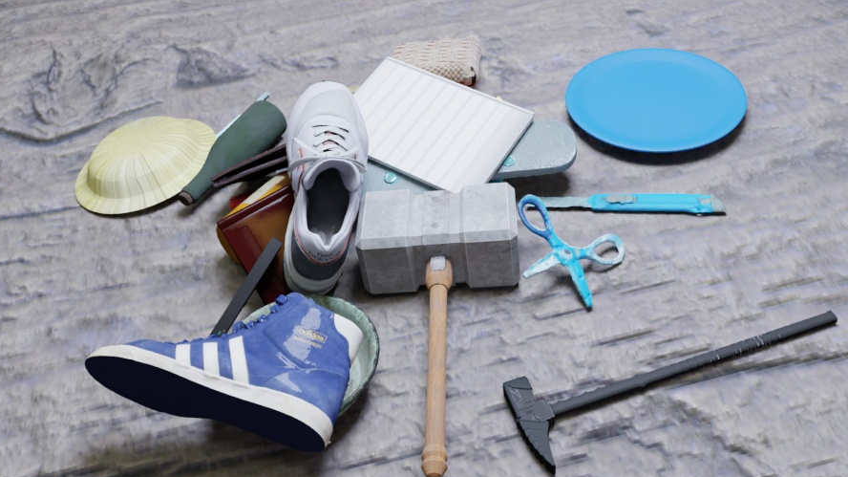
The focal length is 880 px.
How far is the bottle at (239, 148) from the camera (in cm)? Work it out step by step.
Edge pixels: (178, 196), (282, 112)
True size parallel to the image plane ≈ 16.6 cm
Apparent size = sqrt((282 - 178)^2 + (196 - 112)^2) = 134 px
Distance from the camera = focal length * true size / apparent size = 880 * 16.6 / 134 = 109.0 cm
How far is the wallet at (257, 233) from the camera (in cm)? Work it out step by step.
Edge pixels: (271, 191), (270, 302)
True size parallel to the image plane ≈ 11.7 cm
Apparent size = sqrt((271 - 270)^2 + (302 - 191)^2) = 111 px
Distance from the camera = focal length * true size / apparent size = 880 * 11.7 / 111 = 92.8 cm
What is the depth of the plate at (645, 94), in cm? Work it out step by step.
Edge pixels: (565, 100), (747, 100)
True size parallel to the image plane ≈ 23.2 cm
Apparent size = 747 - 565 = 182 px
Distance from the camera = focal length * true size / apparent size = 880 * 23.2 / 182 = 112.2 cm
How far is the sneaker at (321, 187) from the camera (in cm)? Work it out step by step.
Edge pixels: (325, 81), (325, 293)
True size parallel to the image plane ≈ 21.5 cm
Apparent size = 293 - 81 = 212 px
Distance from the camera = focal length * true size / apparent size = 880 * 21.5 / 212 = 89.2 cm
